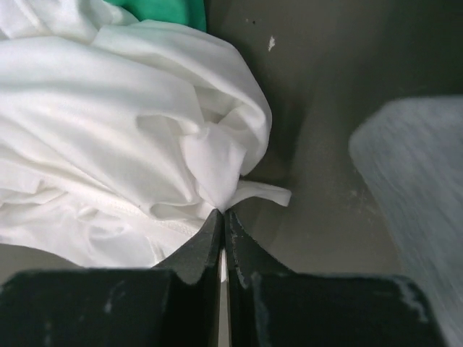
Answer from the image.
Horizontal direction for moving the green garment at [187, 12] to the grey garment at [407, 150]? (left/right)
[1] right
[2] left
1
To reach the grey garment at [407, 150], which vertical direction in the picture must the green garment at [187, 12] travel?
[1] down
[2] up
1
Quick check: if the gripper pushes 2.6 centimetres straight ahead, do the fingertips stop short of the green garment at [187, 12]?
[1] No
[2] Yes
2
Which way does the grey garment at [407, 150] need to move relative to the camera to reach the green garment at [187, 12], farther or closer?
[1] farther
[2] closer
1
